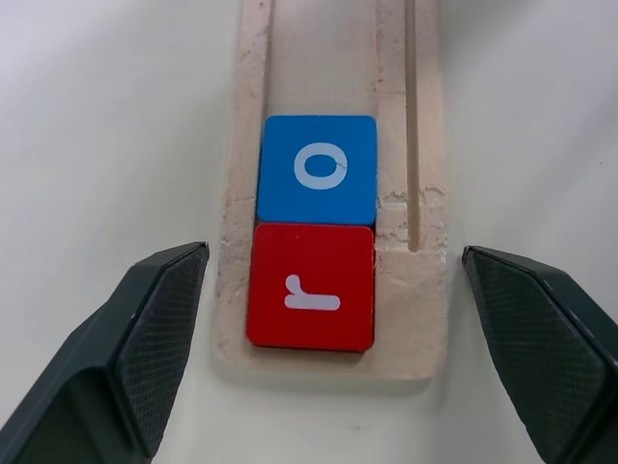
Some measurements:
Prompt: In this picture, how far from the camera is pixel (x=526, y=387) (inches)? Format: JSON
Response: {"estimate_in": 3.0}

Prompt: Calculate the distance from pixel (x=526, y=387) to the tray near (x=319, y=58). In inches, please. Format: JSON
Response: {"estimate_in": 4.2}

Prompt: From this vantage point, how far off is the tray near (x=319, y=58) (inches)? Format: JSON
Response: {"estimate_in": 4.7}

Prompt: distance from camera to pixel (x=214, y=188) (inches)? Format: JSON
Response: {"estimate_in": 4.6}

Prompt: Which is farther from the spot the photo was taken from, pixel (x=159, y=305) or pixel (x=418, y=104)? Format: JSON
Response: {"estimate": "pixel (x=418, y=104)"}

